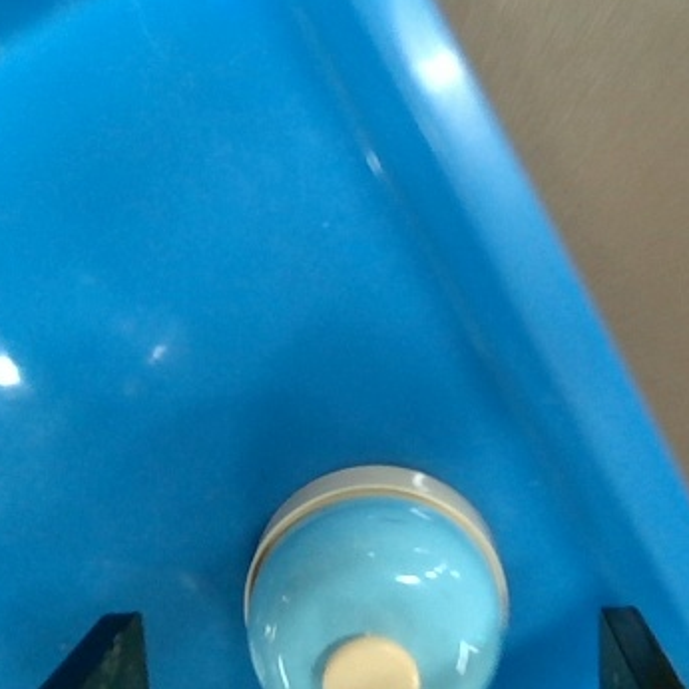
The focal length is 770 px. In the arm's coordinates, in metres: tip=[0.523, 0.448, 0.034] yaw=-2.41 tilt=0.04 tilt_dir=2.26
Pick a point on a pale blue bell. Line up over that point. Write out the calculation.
Pale blue bell: at (375, 604)
Spot straight below the gripper: (371, 624)
Gap right in the image ≈ 0.001 m
Gap up in the image ≈ 0.007 m
Image right, in the arm's axes = (cos(yaw), sin(yaw)) = (cos(-2.41), sin(-2.41)) = (-0.744, -0.668)
Image up, in the arm's axes = (-sin(yaw), cos(yaw)) = (0.668, -0.744)
Move = gap right × image right + gap up × image up = 0.001 × (-0.744, -0.668) + 0.007 × (0.668, -0.744) = (0.004, -0.006) m
New position = tip + move = (0.523, 0.448) + (0.004, -0.006) = (0.527, 0.442) m
Distance to move = √(0.004² + (-0.006)²) = 0.007 m
Already lined up (within 0.02 m)? 0.007 < 0.02, so yes
